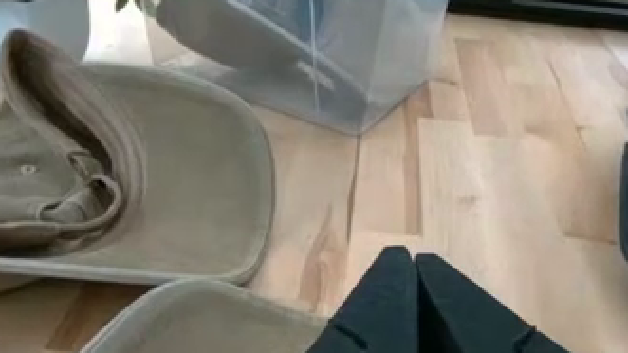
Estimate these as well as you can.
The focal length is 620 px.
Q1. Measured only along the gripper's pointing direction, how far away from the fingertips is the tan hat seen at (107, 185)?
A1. Something like 242 millimeters.

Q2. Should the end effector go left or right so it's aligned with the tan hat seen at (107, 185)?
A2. Left, that's it.

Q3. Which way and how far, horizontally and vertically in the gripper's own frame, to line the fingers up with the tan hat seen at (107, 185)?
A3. Move 163 millimeters left and 76 millimeters down.

